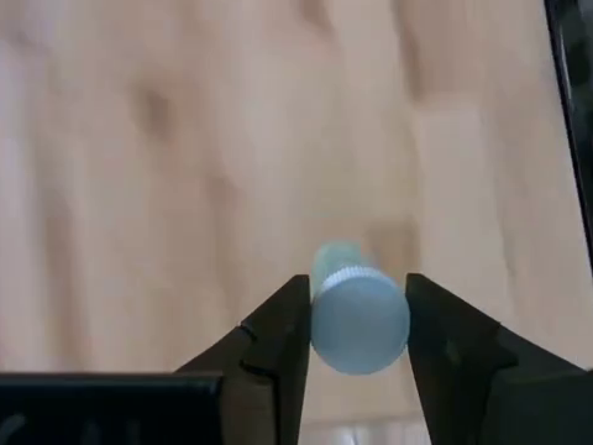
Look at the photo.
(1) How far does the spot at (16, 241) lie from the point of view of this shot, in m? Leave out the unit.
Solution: 0.238
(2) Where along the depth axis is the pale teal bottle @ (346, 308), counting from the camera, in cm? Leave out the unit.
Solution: 9.4
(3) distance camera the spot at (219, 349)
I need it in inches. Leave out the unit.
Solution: 2.6
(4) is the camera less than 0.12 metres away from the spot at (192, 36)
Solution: No
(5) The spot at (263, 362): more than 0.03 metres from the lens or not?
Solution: Yes
